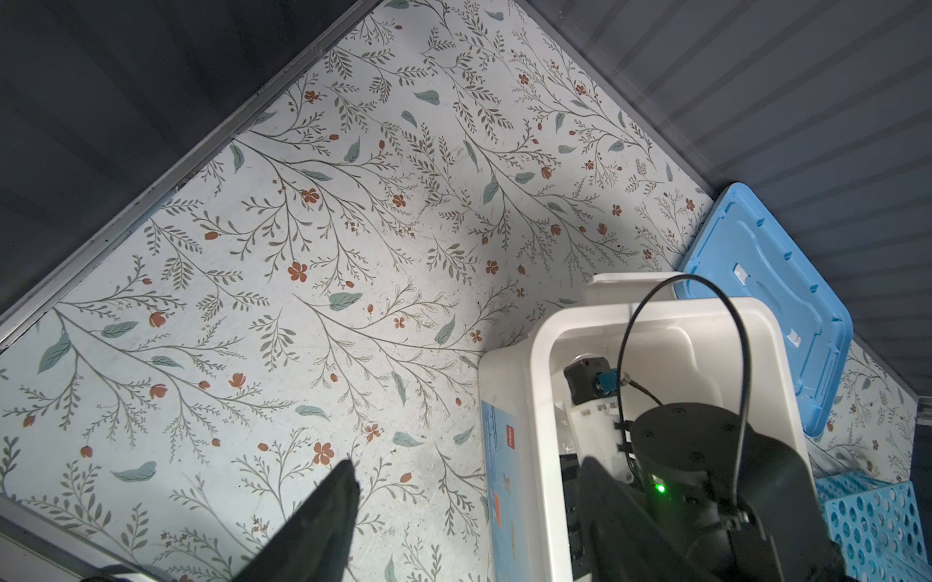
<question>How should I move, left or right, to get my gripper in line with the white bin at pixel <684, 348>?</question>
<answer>Right.</answer>
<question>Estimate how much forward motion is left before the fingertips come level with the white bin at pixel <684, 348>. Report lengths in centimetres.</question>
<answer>21.4 centimetres.</answer>
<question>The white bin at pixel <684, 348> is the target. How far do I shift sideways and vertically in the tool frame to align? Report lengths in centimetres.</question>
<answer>Right 23.0 centimetres, then down 11.4 centimetres.</answer>
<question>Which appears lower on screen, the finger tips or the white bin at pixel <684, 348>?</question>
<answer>The finger tips.</answer>
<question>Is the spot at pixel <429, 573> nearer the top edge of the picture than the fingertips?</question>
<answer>No.</answer>
